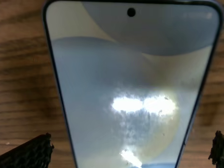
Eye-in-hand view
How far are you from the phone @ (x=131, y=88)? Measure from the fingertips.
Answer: About 3.7 centimeters from the phone @ (x=131, y=88).
